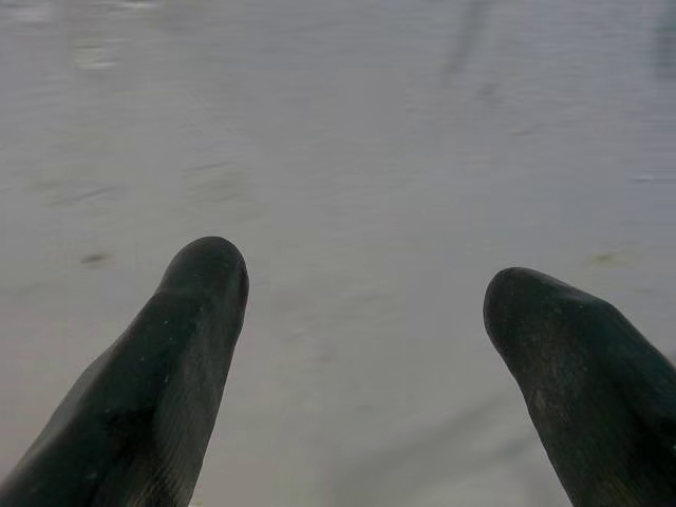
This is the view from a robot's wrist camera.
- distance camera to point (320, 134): 210 mm
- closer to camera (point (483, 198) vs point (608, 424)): point (608, 424)
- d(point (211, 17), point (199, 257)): 132 mm
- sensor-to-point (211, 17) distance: 175 mm
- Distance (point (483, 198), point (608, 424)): 183 mm
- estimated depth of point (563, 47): 179 mm
